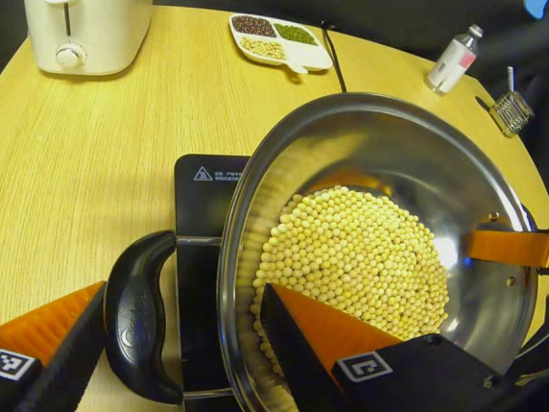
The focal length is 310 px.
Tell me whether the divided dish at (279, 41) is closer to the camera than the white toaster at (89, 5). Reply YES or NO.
NO
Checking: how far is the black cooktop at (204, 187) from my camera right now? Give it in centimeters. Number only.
21.0
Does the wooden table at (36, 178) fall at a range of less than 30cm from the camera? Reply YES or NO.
YES
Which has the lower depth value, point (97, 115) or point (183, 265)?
point (183, 265)
